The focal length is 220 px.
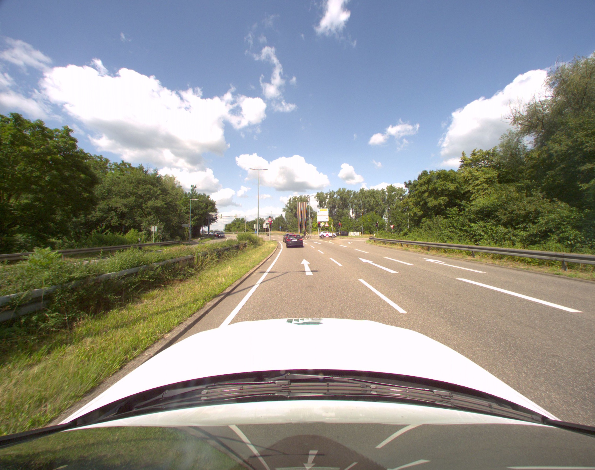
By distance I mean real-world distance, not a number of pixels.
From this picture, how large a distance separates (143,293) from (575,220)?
17464 mm

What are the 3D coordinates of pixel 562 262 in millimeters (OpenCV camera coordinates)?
(9962, 1097, 8497)

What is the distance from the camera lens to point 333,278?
7414mm

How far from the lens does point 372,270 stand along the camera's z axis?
8.65m

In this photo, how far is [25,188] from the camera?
1320 centimetres

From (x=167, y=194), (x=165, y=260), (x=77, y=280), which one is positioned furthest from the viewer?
(x=167, y=194)

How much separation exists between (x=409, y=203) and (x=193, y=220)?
140ft

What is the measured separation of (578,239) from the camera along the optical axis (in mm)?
9770

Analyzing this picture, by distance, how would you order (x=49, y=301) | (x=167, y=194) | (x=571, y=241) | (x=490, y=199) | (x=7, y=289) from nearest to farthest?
(x=7, y=289) → (x=49, y=301) → (x=571, y=241) → (x=490, y=199) → (x=167, y=194)

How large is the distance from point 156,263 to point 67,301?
2.38 meters

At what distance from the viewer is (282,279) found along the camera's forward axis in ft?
24.1

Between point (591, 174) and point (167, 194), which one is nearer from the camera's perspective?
point (591, 174)

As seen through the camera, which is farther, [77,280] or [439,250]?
[439,250]

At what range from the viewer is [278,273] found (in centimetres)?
842

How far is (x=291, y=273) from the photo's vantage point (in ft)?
27.6

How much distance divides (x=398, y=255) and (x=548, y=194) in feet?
37.4

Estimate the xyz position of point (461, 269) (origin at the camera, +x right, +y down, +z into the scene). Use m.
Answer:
(6.32, 1.41, 8.79)

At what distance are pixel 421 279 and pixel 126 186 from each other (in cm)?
3450

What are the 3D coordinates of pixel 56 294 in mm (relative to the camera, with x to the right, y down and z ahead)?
(-3532, 870, 3209)

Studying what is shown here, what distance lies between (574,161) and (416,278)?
46.6ft

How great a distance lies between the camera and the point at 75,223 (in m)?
25.4

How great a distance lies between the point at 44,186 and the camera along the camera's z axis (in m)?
16.4

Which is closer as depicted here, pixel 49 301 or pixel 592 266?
pixel 49 301
